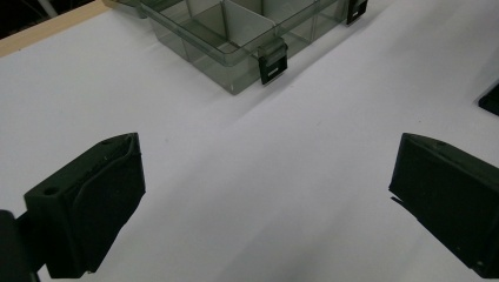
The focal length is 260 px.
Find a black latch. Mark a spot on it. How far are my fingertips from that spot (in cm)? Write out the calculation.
Where the fingertips would meet: pixel (272, 145), depth ~ 11.2 cm
Black latch: pixel (272, 52), depth ~ 19.3 cm
Forward = object depth - fingertip depth = 19.3 - 11.2 = 8.1 cm
Right of the fingertips ~ 0.7 cm
Down from the fingertips ~ -6.9 cm
Distance = sqrt(forward**2 + right**2 + down**2) = sqrt(8.1**2 + 0.7**2 + (-6.9)**2) = 10.7 cm
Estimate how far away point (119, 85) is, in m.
0.23
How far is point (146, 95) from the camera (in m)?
0.22
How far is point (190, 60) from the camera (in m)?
0.23
